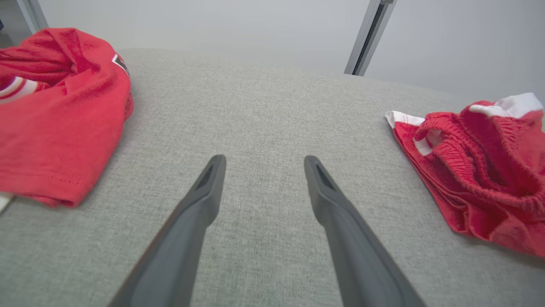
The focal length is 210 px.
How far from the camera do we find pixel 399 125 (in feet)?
0.744

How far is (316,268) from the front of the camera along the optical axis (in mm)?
132

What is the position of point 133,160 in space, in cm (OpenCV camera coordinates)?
(-11.7, 1.0, 17.4)

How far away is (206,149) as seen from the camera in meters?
0.191

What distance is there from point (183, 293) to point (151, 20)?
777 mm

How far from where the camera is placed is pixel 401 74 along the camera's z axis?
681 mm

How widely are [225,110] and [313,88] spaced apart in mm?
134

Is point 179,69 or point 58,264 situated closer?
point 58,264

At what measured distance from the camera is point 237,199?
159 millimetres

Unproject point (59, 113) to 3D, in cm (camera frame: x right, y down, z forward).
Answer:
(-16.6, -2.7, 15.6)

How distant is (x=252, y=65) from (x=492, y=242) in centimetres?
34.7

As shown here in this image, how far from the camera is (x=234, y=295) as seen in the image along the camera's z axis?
11.8 centimetres

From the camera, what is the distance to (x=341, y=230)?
69 mm

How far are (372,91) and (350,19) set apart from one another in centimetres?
38.9

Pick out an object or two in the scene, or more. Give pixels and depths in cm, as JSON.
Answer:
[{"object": "crumpled red jersey", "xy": [55, 115], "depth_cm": 15.3}]

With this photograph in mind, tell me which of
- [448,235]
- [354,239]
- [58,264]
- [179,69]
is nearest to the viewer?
[354,239]

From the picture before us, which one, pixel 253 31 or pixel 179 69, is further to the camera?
pixel 253 31

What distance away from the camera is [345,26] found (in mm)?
590
